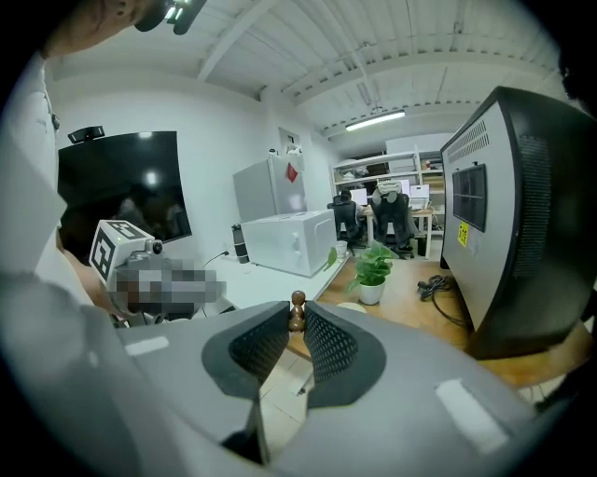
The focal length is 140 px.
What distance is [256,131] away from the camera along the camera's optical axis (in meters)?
1.52

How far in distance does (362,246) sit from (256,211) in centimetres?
229.8

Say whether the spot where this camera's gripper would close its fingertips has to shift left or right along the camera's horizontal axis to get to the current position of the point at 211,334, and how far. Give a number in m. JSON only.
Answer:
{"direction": "left", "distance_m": 0.031}

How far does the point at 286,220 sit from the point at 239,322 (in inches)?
20.32

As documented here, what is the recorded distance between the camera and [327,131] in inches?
121.01

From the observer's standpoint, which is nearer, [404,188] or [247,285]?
[247,285]

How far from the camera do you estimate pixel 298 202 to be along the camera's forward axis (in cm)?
140.9

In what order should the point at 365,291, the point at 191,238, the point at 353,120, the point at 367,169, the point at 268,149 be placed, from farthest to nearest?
the point at 367,169, the point at 353,120, the point at 268,149, the point at 191,238, the point at 365,291

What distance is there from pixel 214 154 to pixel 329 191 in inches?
100.30

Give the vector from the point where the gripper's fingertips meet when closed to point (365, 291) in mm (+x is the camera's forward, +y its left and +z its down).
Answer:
(278, -207, 113)

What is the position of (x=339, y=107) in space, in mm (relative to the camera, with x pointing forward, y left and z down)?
(2221, -826, -2613)

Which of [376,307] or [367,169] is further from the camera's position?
[367,169]

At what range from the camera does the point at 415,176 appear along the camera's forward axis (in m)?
2.37

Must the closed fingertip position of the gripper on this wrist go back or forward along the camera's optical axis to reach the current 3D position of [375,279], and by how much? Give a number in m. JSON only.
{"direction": "forward", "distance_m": 0.293}

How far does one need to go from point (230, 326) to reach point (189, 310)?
0.18 metres

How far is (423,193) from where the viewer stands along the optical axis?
70.90 inches

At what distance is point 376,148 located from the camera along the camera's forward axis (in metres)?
3.44

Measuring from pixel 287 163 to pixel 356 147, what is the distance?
3.32m

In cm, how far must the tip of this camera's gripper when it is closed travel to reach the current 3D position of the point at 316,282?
47.6

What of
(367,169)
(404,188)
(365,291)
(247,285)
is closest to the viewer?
(365,291)

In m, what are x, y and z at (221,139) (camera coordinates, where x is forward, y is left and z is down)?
(1.181, 0.791, -0.998)

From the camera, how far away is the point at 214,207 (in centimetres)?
120.2

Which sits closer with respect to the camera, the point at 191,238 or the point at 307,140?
the point at 191,238

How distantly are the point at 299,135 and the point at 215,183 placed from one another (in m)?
1.69

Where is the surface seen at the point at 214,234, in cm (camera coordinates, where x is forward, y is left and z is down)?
(120.9, 79.0, -1.5)

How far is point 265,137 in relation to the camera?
1.63 metres

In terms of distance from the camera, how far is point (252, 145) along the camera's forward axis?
1.49m
